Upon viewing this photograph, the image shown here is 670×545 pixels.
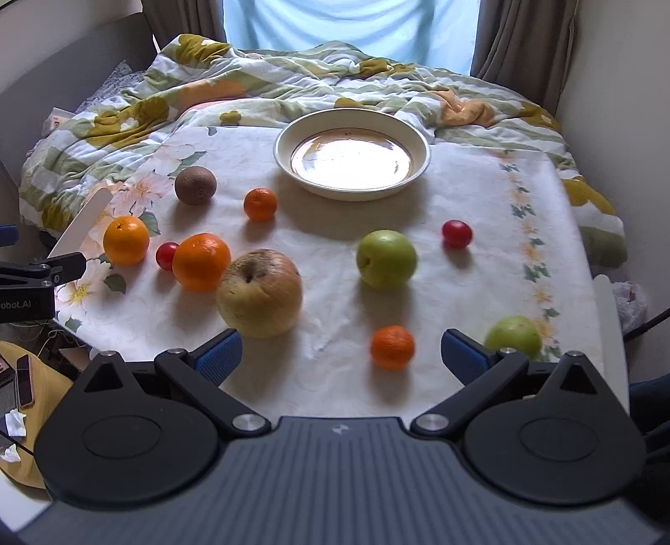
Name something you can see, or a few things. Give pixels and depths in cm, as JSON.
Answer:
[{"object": "cloth", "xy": [481, 197], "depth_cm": 36.7}, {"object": "bowl", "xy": [421, 140], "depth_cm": 38.5}]

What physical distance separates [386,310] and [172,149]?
422 millimetres

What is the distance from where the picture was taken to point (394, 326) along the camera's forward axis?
24.0 centimetres

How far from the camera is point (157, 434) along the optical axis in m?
0.046

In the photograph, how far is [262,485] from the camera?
0.040 metres

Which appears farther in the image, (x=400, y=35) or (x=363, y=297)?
(x=400, y=35)

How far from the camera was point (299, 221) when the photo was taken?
33.9 cm

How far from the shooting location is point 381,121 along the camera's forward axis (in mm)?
429

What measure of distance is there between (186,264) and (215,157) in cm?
22.7

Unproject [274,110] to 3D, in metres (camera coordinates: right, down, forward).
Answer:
(-0.181, -0.414, 0.799)

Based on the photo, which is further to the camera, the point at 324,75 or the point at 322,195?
the point at 324,75

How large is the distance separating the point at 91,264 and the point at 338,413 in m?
0.340

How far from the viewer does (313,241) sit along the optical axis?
32.2 cm

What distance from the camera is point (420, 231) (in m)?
0.331

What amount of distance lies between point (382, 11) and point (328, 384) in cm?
159.8

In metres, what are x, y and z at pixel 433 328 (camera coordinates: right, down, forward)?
(0.084, 0.062, 0.263)

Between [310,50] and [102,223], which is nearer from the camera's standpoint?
[102,223]

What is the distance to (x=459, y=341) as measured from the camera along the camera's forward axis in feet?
0.371
